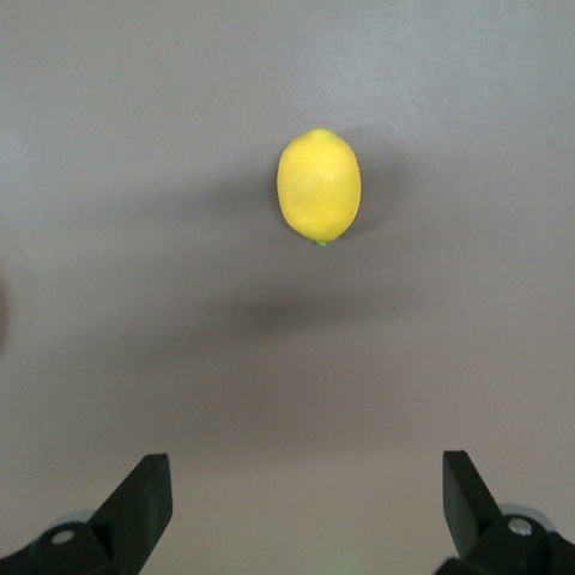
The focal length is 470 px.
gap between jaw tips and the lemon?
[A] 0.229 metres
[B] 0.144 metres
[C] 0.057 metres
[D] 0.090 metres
A
